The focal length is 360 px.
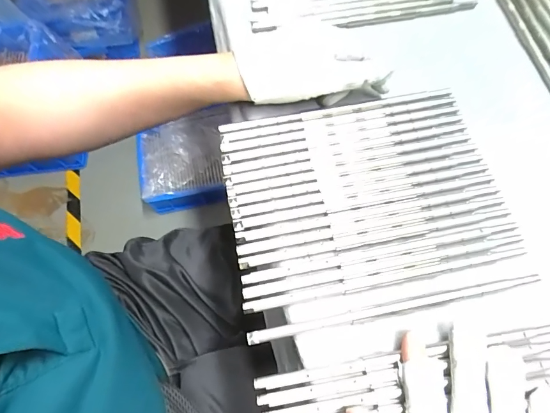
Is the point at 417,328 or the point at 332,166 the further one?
the point at 332,166

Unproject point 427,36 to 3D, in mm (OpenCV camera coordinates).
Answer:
(174, -194, 413)

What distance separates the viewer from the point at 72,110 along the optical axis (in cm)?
27.9

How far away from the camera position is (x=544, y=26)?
0.364 meters

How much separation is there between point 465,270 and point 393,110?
5.82 inches

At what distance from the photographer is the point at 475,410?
0.218 m

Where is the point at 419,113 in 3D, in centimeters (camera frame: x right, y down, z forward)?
(12.8, -8.2, 31.9)

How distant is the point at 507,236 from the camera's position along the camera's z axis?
0.902 feet

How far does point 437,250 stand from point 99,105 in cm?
28.2

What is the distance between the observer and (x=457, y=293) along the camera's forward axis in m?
0.259

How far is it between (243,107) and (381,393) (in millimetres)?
253

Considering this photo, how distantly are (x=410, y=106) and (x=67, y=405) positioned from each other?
0.324 metres

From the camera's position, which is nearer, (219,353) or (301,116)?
(301,116)

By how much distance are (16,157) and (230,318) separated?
283mm

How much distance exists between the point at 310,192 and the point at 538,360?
0.626ft

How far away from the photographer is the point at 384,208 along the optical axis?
0.932 feet

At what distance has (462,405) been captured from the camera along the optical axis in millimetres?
219

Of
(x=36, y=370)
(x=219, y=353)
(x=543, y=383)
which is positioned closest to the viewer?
(x=36, y=370)

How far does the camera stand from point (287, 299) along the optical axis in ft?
0.844

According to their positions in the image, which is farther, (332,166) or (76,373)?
(332,166)

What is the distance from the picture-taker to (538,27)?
0.361 m

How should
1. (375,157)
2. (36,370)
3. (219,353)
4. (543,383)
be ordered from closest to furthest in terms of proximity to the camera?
1. (36,370)
2. (543,383)
3. (375,157)
4. (219,353)

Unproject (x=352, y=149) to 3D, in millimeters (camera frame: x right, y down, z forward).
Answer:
(67, -48, 309)
